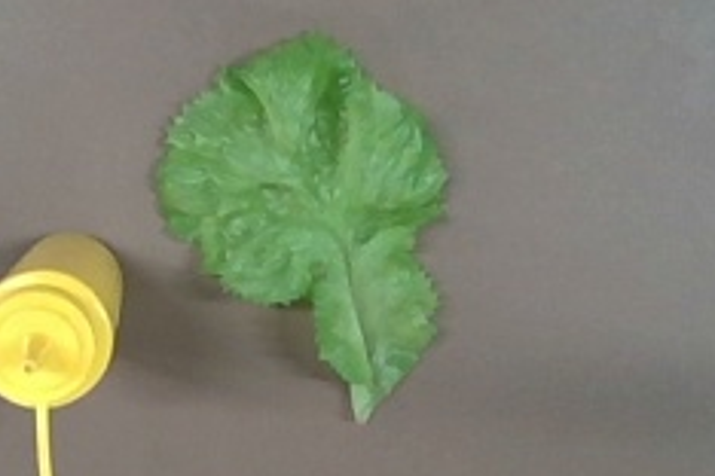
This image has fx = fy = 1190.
Which sits closer to the frame's left border: the green lettuce leaf or the yellow squeeze bottle located at x=47, y=321?
The yellow squeeze bottle.
After rotating the image 360 degrees, is the yellow squeeze bottle located at x=47, y=321 on the left or right of the green lettuce leaf?
Left.
With a dark bar growing down from the image's top, would the green lettuce leaf stay uncovered longer than the yellow squeeze bottle located at x=47, y=321?
No.
Using top-left origin pixel coordinates, which of the green lettuce leaf or the yellow squeeze bottle located at x=47, y=321 has the maximum vertical coordinate?
The yellow squeeze bottle.
